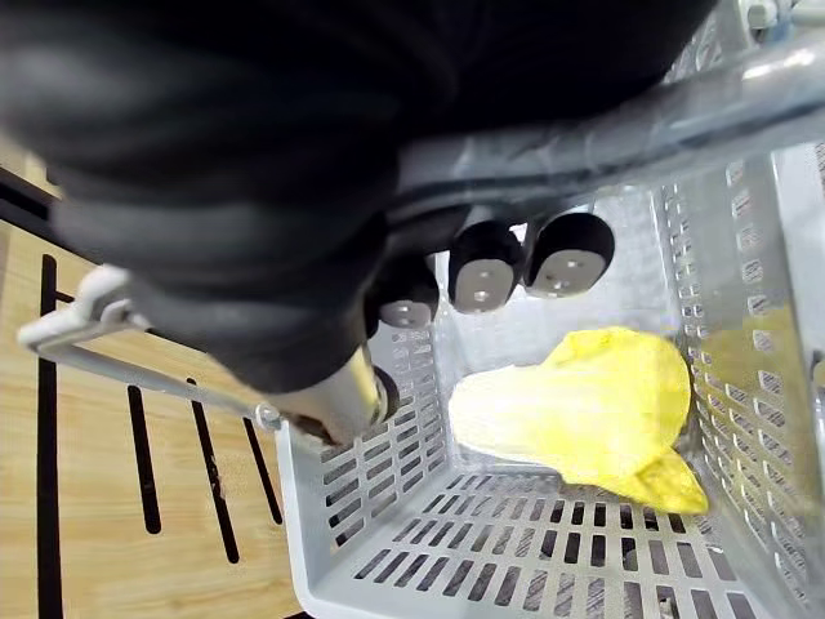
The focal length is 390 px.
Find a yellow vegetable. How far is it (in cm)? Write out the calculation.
Position in the image: (562, 418)
Opposite edges: (570, 483), (615, 328)
Apparent size = √((615 − 570)² + (483 − 328)²) = 161 px
Real size ≈ 12.2 cm
Depth = focal length × real size ÷ apparent size = 390 × 12.2 ÷ 161 = 29.6 cm
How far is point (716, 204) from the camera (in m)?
0.16
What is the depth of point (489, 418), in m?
0.34
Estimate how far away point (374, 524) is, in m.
0.30
